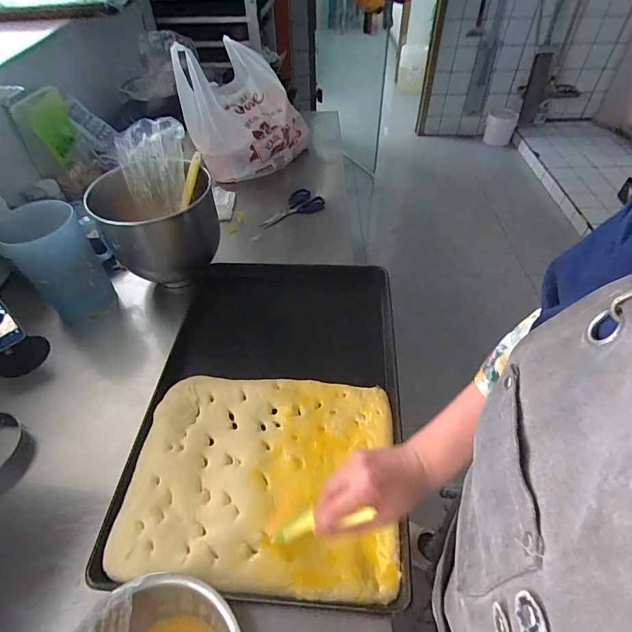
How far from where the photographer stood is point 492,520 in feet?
0.78

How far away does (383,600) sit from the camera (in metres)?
0.46

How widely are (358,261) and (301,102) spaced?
117.5cm

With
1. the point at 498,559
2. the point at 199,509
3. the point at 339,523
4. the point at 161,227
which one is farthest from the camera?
the point at 161,227

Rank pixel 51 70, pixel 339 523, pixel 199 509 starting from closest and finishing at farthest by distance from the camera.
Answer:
pixel 339 523 → pixel 199 509 → pixel 51 70

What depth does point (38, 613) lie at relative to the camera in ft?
1.57

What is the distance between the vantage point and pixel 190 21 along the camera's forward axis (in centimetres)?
123.8

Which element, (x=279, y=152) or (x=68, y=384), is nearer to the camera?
(x=68, y=384)

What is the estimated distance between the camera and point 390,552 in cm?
49.4

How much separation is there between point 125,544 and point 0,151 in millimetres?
847

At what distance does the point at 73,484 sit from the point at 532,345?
2.121 ft

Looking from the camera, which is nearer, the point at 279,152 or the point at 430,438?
the point at 430,438

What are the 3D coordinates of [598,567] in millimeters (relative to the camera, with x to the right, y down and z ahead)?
(112, 100, 155)

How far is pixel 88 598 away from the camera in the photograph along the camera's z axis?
1.592 ft

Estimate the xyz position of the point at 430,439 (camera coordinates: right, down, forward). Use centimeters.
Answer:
(12.3, 13.2, 41.7)

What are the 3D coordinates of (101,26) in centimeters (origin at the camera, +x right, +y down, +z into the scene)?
(-49.5, -66.9, 89.7)

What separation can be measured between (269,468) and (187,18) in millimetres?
1363

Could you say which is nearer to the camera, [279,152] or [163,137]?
[163,137]

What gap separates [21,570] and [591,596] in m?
0.64

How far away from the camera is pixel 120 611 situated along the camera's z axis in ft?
1.36

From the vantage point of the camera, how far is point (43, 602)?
0.48 meters

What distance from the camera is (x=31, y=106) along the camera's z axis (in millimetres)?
803

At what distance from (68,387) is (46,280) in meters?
0.20
